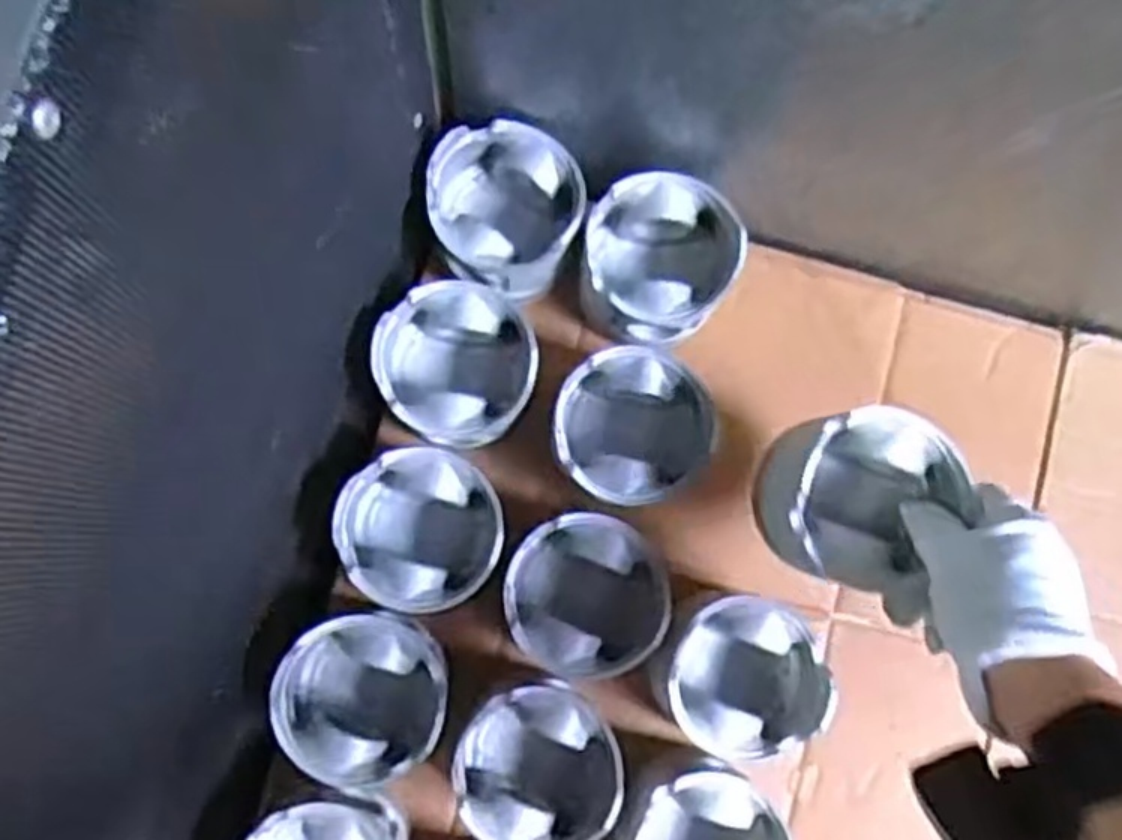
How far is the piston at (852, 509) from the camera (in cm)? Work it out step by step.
Endpoints: (752, 498), (976, 498)
Physical span: about 11.8 cm
Span in pixels = 976 - 752 = 224 px
Focal length: about 1010 px
Depth = focal length * physical span / span in pixels = 1010 * 11.8 / 224 = 53.2 cm
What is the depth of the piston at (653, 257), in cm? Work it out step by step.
Endpoints: (660, 170), (660, 344)
Physical span: about 11.0 cm
Span in pixels = 344 - 170 = 174 px
Depth = focal length * physical span / span in pixels = 1010 * 11.0 / 174 = 63.9 cm
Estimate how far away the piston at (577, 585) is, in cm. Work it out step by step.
Endpoints: (502, 596), (671, 596)
Physical span: about 10.2 cm
Span in pixels = 671 - 502 = 169 px
Depth = focal length * physical span / span in pixels = 1010 * 10.2 / 169 = 61.0 cm
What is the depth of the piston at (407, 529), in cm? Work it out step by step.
Endpoints: (331, 529), (504, 529)
Physical span: about 10.2 cm
Span in pixels = 504 - 331 = 173 px
Depth = focal length * physical span / span in pixels = 1010 * 10.2 / 173 = 59.5 cm
